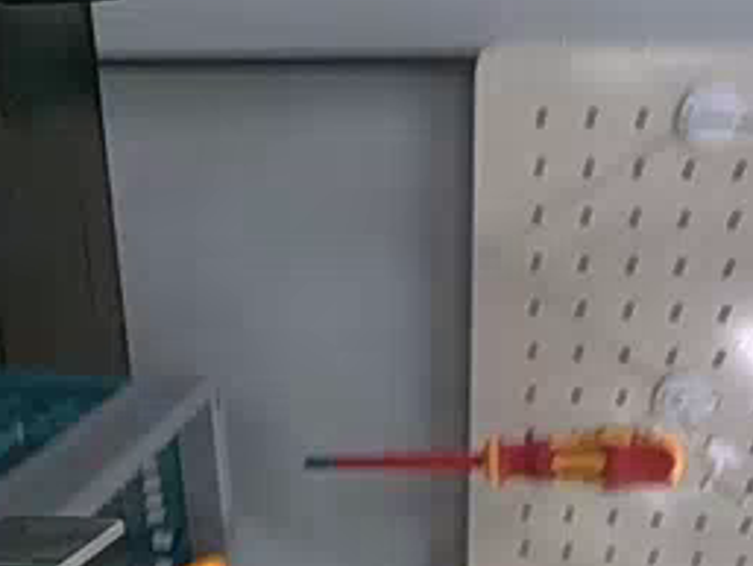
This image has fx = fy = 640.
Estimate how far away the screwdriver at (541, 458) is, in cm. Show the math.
Real size ≈ 19.8 cm
Opposite edges: (309, 458), (684, 458)
Size in the image = 684 - 309 = 375 px
Distance from the camera = focal length × real size / size in the image = 640 × 19.8 / 375 = 33.8 cm
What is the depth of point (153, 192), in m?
0.445
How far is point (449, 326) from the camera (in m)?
0.441
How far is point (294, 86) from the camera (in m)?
0.415
